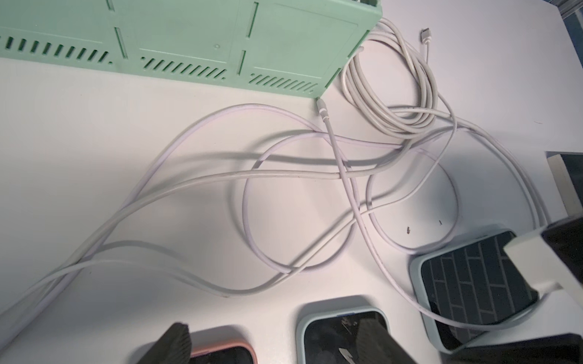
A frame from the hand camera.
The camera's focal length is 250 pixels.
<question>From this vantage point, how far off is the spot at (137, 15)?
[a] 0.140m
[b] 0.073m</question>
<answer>[a]</answer>
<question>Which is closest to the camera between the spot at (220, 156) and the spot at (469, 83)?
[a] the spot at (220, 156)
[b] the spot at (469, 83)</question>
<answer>[a]</answer>
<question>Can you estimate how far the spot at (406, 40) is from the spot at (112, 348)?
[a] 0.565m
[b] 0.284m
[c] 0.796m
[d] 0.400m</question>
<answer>[d]</answer>
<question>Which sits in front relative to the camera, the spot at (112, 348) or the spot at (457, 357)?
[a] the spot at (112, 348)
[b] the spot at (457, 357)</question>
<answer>[a]</answer>
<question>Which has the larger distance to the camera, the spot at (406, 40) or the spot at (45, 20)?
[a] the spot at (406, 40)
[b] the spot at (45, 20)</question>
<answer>[a]</answer>
